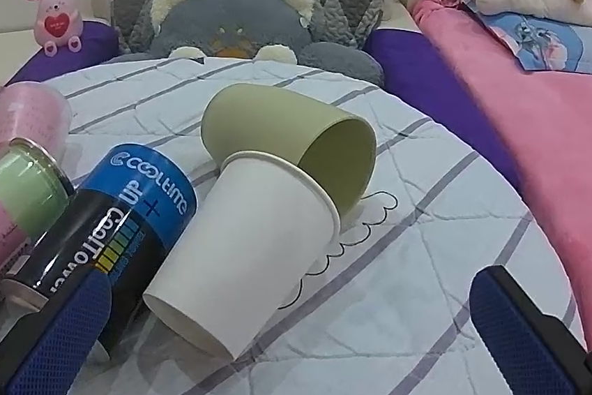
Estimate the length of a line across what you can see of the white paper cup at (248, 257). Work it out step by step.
Actual size: about 5.8 cm
Opposite edges: (192, 220), (293, 288)
Size in pixels = sqrt((293 - 192)^2 + (288 - 220)^2) = 122 px
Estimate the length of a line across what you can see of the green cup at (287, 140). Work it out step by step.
Actual size: about 11.7 cm
Opposite edges: (206, 107), (371, 175)
Size in pixels = sqrt((371 - 206)^2 + (175 - 107)^2) = 178 px
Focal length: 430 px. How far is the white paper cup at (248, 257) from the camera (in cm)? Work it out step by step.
Depth = focal length * actual size / size in pixels = 430 * 5.8 / 122 = 20.4 cm
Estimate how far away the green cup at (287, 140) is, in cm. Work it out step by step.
Depth = focal length * actual size / size in pixels = 430 * 11.7 / 178 = 28.3 cm
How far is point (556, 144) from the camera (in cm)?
61.2
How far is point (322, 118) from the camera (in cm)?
23.6
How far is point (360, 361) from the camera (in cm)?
19.2
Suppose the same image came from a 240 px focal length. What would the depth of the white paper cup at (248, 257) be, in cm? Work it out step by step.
Depth = focal length * actual size / size in pixels = 240 * 5.8 / 122 = 11.4 cm
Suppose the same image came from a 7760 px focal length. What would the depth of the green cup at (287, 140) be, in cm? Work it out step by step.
Depth = focal length * actual size / size in pixels = 7760 * 11.7 / 178 = 510.1 cm
